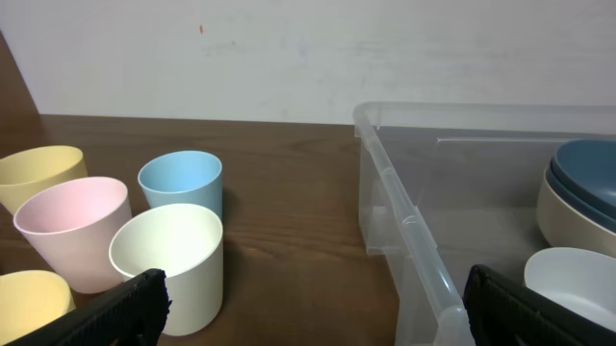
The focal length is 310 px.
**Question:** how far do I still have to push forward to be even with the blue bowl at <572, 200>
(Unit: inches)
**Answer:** About 6.5 inches.

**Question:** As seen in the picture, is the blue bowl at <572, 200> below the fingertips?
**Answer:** No.

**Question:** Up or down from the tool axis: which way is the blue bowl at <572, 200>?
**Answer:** Down.

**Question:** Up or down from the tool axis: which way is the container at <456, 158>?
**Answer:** Down.

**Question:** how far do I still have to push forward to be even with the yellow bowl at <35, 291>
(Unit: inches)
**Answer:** About 2.9 inches.

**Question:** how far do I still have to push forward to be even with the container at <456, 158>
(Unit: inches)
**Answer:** About 9.9 inches.

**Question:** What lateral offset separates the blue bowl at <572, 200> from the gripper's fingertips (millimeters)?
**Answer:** 233 millimeters right.

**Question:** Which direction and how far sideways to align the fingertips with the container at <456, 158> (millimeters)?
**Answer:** 164 millimeters right.

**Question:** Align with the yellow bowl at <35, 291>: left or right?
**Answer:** Left.

